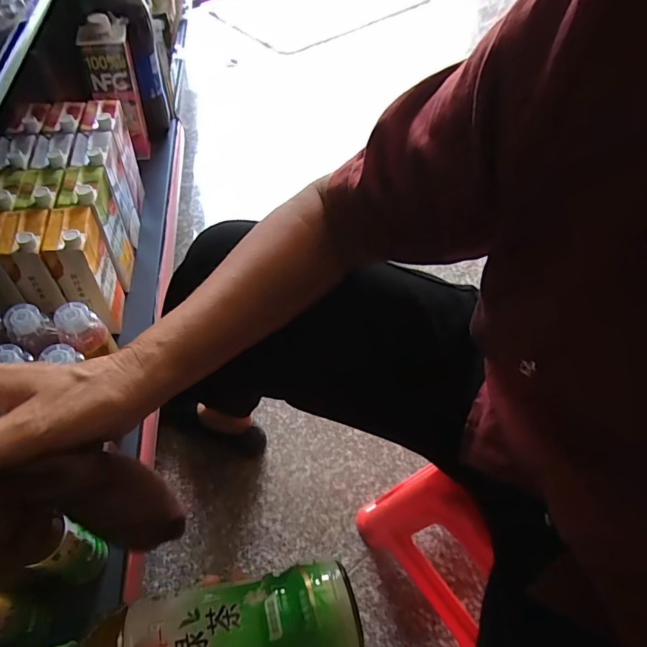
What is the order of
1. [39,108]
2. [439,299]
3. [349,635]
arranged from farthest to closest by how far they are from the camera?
1. [39,108]
2. [439,299]
3. [349,635]

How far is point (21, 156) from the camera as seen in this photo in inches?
28.81

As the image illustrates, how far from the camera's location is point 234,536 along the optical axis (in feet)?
2.268

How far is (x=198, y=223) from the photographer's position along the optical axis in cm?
124.1

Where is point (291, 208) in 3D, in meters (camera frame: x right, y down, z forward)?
(-0.029, -0.086, 0.355)

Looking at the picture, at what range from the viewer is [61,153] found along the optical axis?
739 mm

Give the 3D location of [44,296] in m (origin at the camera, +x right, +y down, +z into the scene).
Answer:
(-0.463, -0.044, 0.666)

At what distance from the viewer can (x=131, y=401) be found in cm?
22.4

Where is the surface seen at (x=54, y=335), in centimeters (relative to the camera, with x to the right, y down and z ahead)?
(-39.2, 1.8, 57.7)

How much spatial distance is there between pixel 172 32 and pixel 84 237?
1.073 meters

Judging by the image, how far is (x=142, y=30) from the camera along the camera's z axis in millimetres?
1059

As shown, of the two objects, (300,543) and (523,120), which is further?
(300,543)

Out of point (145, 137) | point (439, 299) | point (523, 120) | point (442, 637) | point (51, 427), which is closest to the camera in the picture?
point (51, 427)

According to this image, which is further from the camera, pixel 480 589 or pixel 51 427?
pixel 480 589

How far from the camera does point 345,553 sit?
717mm

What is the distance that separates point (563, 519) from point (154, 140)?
3.981 feet

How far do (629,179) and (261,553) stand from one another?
704mm

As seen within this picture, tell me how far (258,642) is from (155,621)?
0.068 m

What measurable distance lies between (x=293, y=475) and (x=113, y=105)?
0.781 m

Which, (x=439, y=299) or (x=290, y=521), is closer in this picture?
(x=439, y=299)

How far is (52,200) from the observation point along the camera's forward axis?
670mm

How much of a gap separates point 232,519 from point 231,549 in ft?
0.167
